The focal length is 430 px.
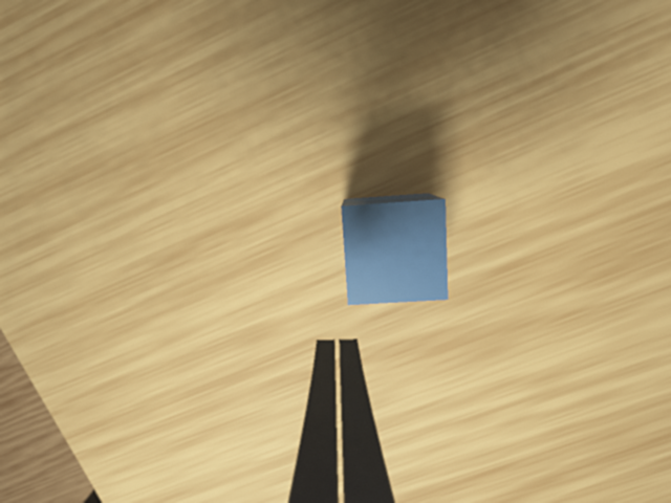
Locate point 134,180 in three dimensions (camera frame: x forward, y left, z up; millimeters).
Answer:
(184, 85, 30)

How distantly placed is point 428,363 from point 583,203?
93mm

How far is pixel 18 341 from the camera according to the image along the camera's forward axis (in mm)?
201

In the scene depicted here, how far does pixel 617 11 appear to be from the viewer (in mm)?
163

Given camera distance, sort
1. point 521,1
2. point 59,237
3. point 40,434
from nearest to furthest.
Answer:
point 521,1
point 59,237
point 40,434

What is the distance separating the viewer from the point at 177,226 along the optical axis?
187 millimetres

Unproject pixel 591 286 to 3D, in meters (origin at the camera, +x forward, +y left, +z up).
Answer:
(0.183, -0.109, -0.015)

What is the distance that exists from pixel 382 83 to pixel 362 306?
3.66 inches

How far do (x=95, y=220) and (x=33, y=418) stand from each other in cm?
128.7

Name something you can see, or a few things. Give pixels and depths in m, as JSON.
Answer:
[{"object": "cube", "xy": [395, 248], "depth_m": 0.148}]

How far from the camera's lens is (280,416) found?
0.201m

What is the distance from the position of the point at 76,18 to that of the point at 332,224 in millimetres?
131

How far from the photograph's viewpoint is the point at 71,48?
17.5 centimetres

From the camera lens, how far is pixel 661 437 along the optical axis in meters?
0.194

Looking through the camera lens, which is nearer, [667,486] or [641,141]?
[641,141]

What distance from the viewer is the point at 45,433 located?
1166mm

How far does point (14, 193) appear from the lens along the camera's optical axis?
7.38 inches

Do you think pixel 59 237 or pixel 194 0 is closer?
pixel 194 0
